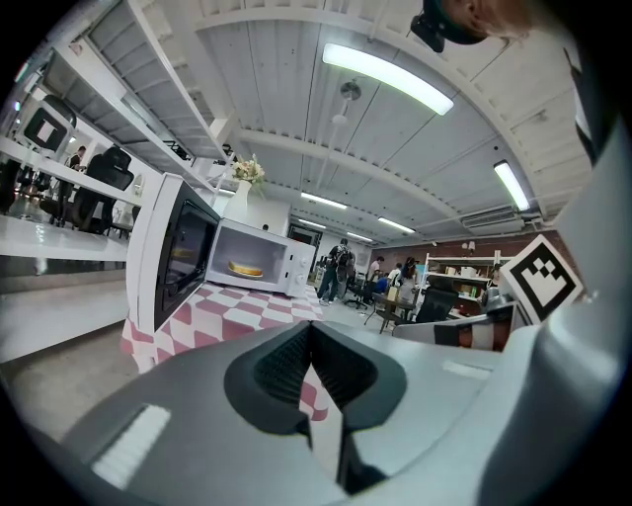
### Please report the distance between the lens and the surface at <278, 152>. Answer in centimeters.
It's 275.3 cm away.

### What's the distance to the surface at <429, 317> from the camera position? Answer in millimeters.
Somewhere near 1590 mm.

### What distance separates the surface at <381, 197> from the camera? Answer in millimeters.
About 3382 mm from the camera.

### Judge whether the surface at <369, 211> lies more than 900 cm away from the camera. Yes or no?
No.

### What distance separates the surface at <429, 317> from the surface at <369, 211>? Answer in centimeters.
Around 348.2 cm.

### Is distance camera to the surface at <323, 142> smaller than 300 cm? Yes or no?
Yes.

